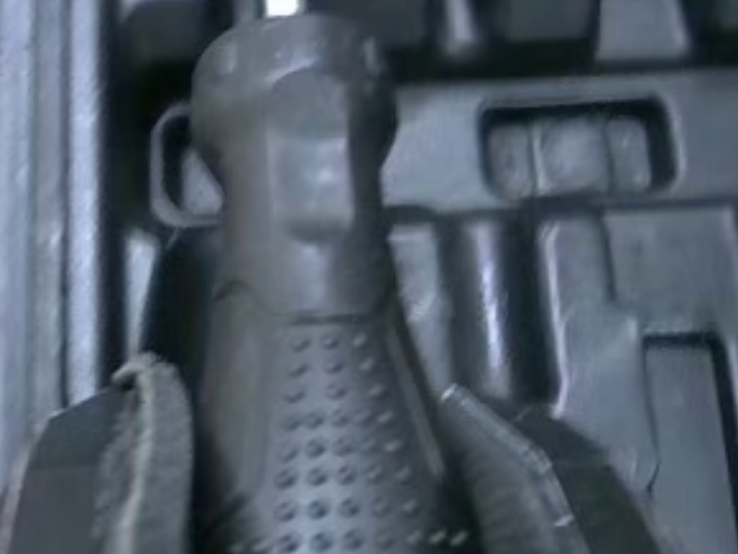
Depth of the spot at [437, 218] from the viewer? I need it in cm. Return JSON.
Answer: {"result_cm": 12.8}
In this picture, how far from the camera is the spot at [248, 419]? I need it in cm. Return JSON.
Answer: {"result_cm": 7.8}
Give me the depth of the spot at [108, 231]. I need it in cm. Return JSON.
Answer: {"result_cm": 11.7}
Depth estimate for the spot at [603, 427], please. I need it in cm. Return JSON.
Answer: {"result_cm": 11.8}
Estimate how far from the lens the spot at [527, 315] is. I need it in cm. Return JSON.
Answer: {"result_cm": 12.4}
